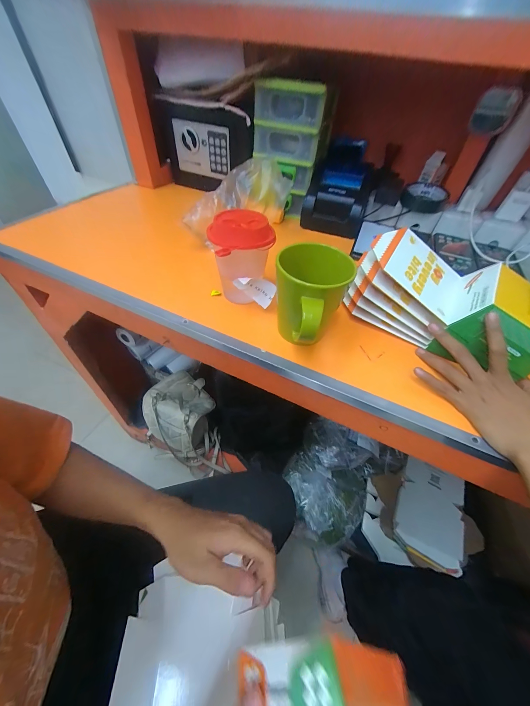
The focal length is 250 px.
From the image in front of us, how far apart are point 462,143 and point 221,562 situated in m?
0.866

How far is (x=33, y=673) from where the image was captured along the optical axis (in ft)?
0.815

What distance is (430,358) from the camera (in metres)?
0.327

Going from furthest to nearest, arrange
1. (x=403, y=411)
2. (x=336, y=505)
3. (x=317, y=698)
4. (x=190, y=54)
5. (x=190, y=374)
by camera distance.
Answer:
(x=190, y=374) > (x=336, y=505) > (x=190, y=54) > (x=403, y=411) > (x=317, y=698)

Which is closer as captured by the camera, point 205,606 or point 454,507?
point 205,606

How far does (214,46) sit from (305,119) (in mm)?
185

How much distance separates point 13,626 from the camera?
0.236 metres

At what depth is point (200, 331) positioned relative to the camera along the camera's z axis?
350mm

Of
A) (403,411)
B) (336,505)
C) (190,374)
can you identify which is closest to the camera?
(403,411)

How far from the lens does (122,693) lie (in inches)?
11.88

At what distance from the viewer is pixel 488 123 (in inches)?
19.89

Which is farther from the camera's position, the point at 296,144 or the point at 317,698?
the point at 296,144

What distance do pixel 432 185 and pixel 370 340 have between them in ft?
1.653

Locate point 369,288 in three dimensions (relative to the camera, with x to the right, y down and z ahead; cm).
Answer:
(14.4, -8.9, 34.5)

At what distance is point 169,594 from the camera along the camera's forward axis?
1.205ft

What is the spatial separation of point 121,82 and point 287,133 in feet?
1.052

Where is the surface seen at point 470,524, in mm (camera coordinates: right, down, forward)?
(624, 522, 763)

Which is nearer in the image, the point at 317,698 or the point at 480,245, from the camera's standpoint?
the point at 317,698

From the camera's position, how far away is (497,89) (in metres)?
0.465

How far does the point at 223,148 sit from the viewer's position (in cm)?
58.9

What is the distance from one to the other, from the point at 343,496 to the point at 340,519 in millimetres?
66

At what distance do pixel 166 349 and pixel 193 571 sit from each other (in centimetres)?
71.8

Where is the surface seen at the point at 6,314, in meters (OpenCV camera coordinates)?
(-1.721, -0.255, 1.674)
